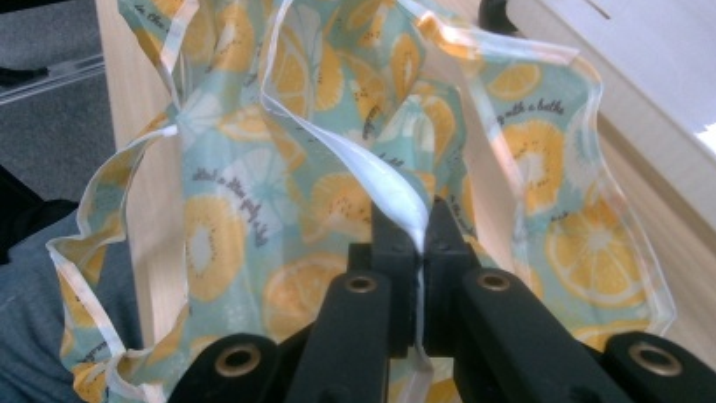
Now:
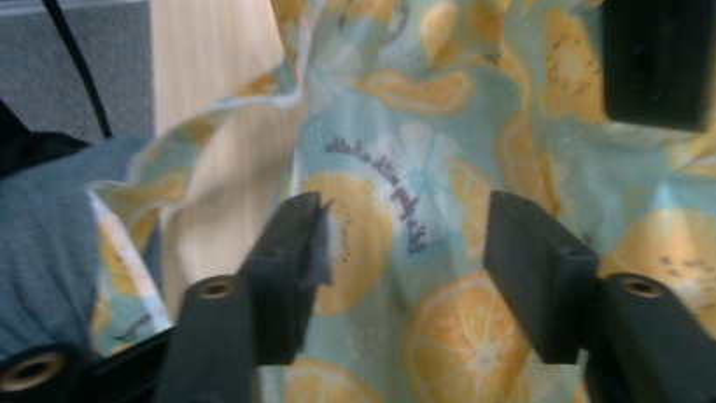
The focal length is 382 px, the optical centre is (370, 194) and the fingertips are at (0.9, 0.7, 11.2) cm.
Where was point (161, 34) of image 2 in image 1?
[116, 98]
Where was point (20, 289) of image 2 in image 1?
[33, 332]
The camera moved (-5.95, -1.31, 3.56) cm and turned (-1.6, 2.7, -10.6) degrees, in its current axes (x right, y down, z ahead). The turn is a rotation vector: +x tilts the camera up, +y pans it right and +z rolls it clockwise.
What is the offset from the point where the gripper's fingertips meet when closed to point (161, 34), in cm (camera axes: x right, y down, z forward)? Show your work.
In image 1: (116, 98)
Lens distortion: small
Corrected for the turn = (116, 98) rotated by (1.6, -2.7, 10.6) degrees = (111, 34)
Shift in x = 111 - 161 = -50 px
Pixels from centre = 111 - 370 = -259 px
Depth = (focal length × move right - pixels from centre × move ahead) / shift = (382 × (-5.95) - (-259) × 3.56) / (-50) = (-2272.9 - (-922.04)) / (-50) = -1350.86 / (-50) = 27.0 cm
Right of the camera ≈ -14.9 cm
Down from the camera ≈ -11.4 cm
Offset = (right, down, depth) - fingertips = (-14.9, -11.4, 27.0) - (0.9, 0.7, 11.2) = (-15.8, -12.1, 15.8) cm
Between the fingers? no
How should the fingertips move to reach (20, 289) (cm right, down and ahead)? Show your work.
In image 1: (33, 332)
Lens distortion: small
Corrected for the turn = (33, 332) rotated by (1.6, -2.7, 10.6) degrees = (-17, 258)
Shift in x = -17 - 20 = -37 px
Pixels from centre = -17 - 370 = -387 px
Depth = (focal length × move right - pixels from centre × move ahead) / shift = (382 × (-5.95) - (-387) × 3.56) / (-37) = (-2272.9 - (-1377.72)) / (-37) = -895.18 / (-37) = 24.2 cm
Right of the camera ≈ -22.4 cm
Down from the camera ≈ 6.1 cm
Offset = (right, down, depth) - fingertips = (-22.4, 6.1, 24.2) - (0.9, 0.7, 11.2) = (-23.3, 5.4, 13.0) cm
Between the fingers? no
